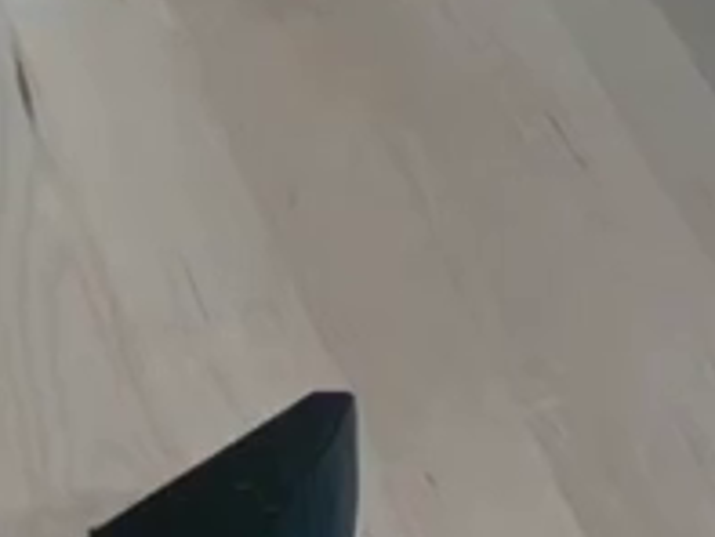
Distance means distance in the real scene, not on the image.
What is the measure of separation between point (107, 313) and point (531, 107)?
0.16 m

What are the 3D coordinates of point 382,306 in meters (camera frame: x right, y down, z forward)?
(0.009, 0.011, 0.345)

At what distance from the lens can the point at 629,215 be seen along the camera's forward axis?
388 millimetres

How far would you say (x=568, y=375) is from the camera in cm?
34.8

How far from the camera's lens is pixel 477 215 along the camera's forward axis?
0.37 meters

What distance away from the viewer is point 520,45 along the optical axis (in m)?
0.42

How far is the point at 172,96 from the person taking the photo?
1.201ft

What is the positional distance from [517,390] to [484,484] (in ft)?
0.11

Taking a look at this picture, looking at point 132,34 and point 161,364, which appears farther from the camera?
point 132,34

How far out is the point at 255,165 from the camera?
36.0cm

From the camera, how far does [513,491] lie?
323 mm

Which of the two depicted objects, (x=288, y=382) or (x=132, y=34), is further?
(x=132, y=34)

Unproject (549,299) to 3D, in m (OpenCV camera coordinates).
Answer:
(0.060, 0.009, 0.361)

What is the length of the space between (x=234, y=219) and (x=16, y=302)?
2.53 inches

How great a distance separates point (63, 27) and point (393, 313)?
133 mm

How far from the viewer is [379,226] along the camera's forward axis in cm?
36.0

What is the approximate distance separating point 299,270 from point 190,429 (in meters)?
0.06

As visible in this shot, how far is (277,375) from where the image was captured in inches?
12.77

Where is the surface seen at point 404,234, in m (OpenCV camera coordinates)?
(0.015, -0.011, 0.361)

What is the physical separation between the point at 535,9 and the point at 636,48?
0.137ft
